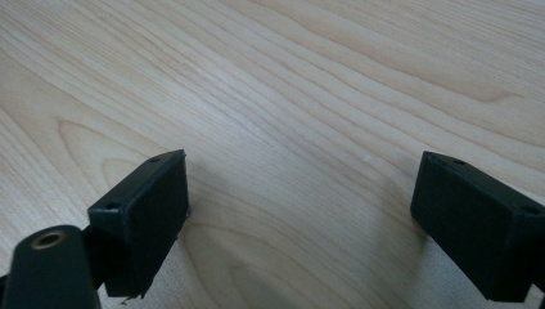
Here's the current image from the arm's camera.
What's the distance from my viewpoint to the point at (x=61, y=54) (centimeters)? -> The point at (x=61, y=54) sits about 13.8 centimeters away.
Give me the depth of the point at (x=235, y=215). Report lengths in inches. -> Roughly 4.0 inches.
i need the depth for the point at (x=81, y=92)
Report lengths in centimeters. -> The point at (x=81, y=92) sits about 12.7 centimeters away.
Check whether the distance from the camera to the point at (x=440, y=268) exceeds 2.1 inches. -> yes
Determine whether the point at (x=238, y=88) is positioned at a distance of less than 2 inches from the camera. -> no
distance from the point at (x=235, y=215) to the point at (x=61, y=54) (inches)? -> It's about 4.8 inches.
